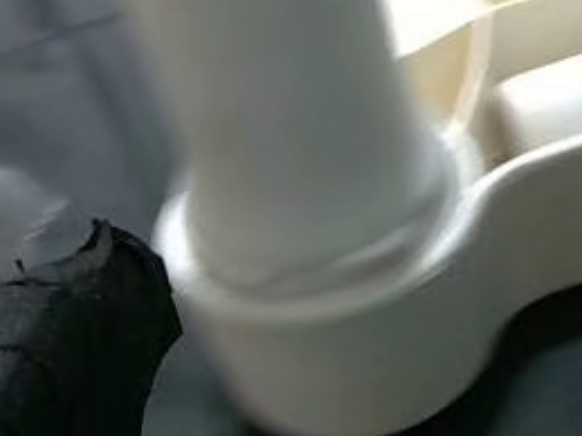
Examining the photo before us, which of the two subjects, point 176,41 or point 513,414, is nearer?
point 176,41

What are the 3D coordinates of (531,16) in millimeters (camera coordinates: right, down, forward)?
(48, -40, 177)

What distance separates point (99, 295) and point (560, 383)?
0.098 metres

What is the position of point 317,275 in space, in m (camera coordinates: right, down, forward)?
(0.004, 0.009, 0.138)

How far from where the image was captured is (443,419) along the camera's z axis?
0.160 metres

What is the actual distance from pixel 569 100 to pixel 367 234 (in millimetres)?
52

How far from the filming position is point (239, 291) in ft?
0.470

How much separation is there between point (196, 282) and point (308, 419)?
0.031 metres

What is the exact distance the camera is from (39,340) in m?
0.079

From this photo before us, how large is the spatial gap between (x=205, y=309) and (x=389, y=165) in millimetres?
37

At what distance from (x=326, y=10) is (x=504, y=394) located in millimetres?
79

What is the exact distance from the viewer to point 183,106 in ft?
0.431

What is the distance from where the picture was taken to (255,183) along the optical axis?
0.134m

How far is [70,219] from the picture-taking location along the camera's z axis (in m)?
0.236

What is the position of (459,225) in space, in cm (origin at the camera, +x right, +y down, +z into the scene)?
(2.6, 0.1, 14.0)

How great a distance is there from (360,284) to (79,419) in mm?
62

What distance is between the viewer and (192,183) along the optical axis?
5.65 inches

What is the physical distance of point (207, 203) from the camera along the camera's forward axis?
0.141 m

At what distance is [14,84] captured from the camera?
30.5 centimetres
